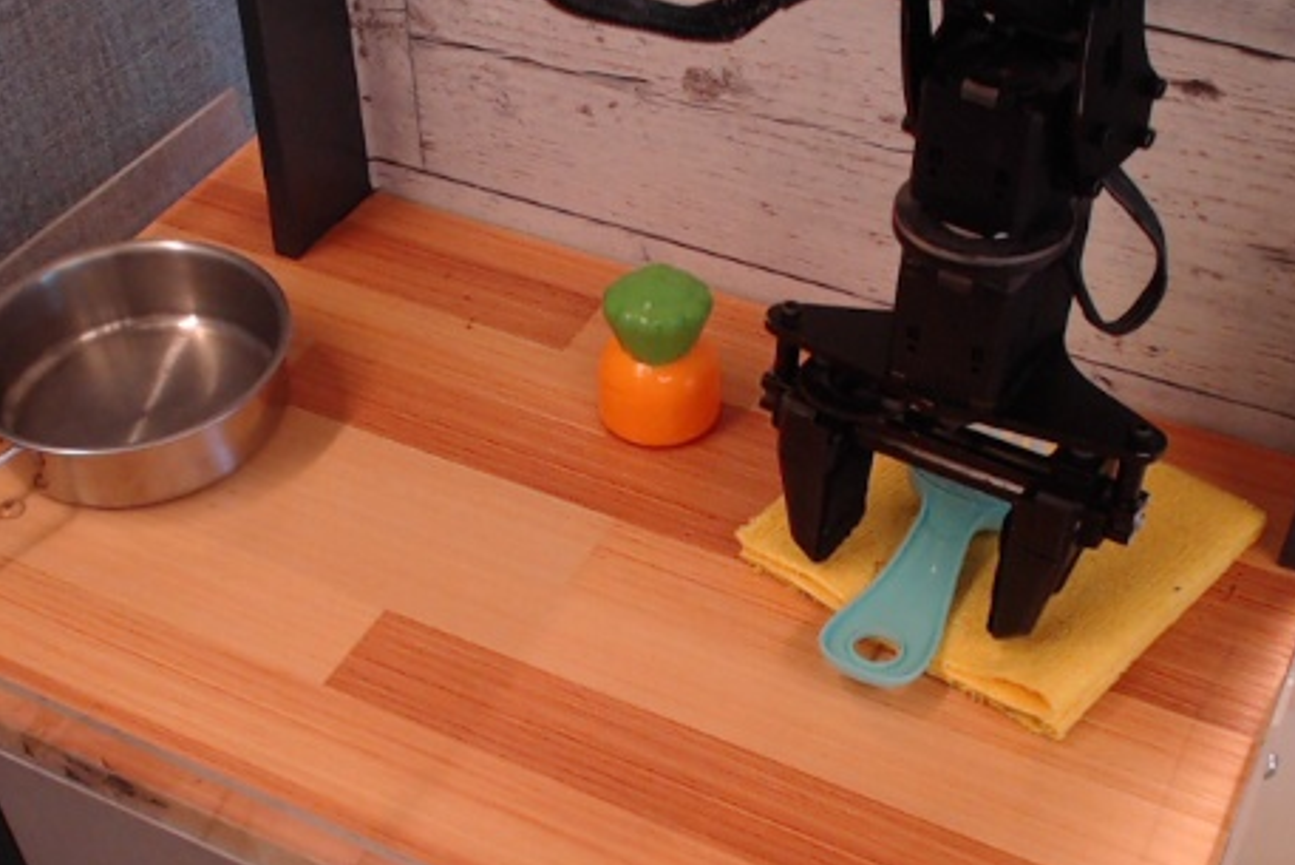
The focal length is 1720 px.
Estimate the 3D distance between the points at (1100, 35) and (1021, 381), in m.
0.096
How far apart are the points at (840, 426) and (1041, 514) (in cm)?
5.7
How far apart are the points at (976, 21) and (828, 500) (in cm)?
12.5
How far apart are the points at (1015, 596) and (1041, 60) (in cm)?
13.1
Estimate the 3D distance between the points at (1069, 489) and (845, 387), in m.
0.065
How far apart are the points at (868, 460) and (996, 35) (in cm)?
12.6
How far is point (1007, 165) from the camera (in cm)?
36.2
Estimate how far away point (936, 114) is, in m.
0.367
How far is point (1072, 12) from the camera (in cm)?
33.8
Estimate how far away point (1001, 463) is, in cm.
41.8
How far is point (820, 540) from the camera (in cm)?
45.7
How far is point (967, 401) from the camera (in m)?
0.404
